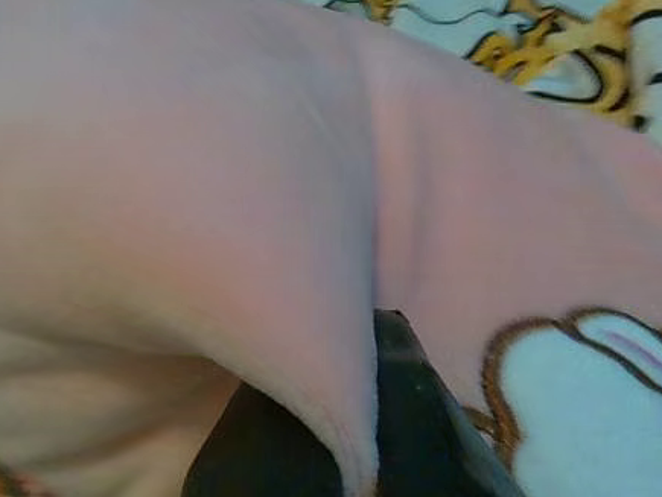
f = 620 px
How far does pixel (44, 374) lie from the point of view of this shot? 100mm
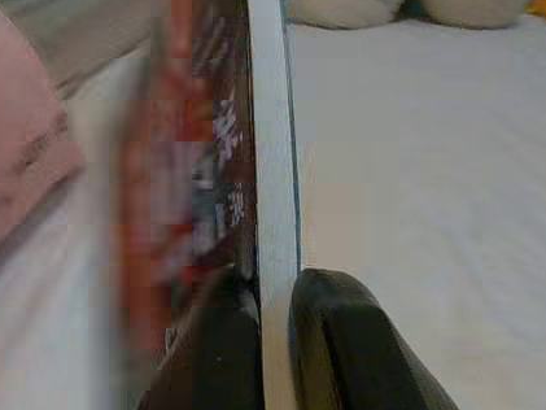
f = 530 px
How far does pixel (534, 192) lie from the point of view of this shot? 514mm
